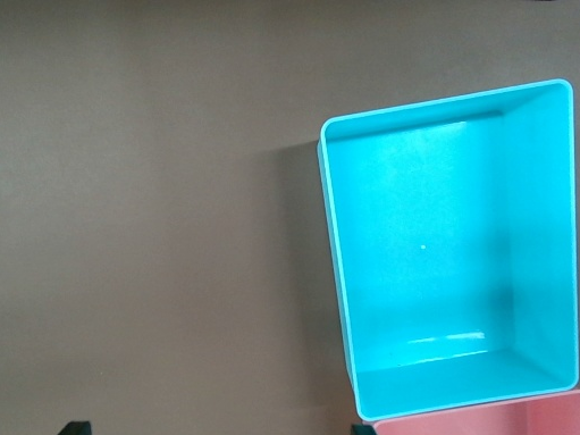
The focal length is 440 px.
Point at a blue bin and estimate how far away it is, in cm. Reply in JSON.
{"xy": [450, 192], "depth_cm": 52.8}
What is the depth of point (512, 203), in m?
0.523
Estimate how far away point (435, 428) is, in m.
0.582
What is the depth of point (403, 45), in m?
0.498
